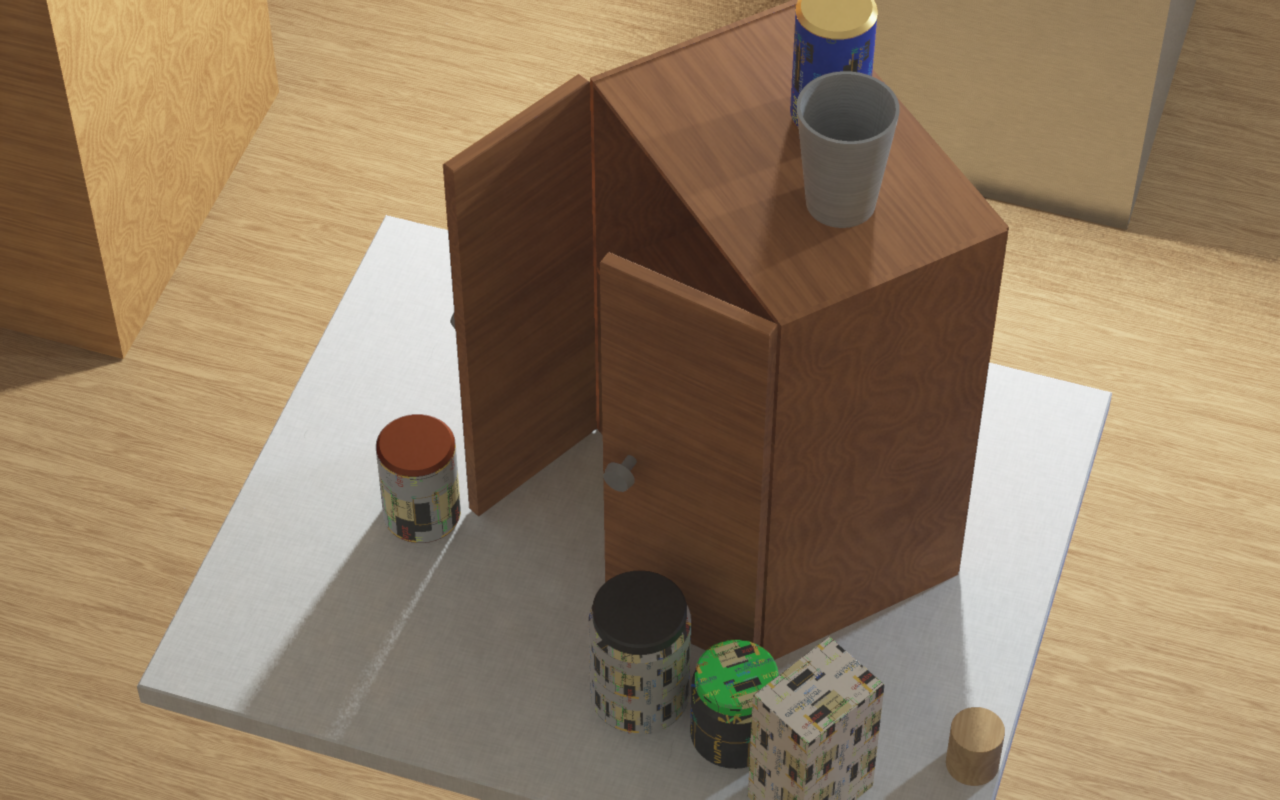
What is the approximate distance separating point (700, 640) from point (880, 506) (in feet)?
0.73

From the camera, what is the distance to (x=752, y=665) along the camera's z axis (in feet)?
8.22

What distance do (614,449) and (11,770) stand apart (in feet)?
3.71

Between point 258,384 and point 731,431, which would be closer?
point 731,431

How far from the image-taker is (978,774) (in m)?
2.53

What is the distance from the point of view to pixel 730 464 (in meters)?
2.40

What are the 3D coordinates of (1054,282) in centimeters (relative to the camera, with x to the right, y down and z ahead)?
(54.2, -15.4, 376.3)

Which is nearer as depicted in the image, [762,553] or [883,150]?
[883,150]

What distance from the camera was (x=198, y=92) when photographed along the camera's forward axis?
12.135ft

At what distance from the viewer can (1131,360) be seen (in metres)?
3.68

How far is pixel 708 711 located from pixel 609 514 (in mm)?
199

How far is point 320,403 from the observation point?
2822 mm

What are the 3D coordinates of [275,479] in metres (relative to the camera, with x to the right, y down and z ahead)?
(-0.350, 0.076, 2.762)

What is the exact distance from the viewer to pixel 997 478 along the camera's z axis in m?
2.76

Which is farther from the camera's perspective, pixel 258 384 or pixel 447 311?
pixel 258 384

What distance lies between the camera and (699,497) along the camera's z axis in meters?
2.46

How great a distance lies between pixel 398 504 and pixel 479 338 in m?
0.21
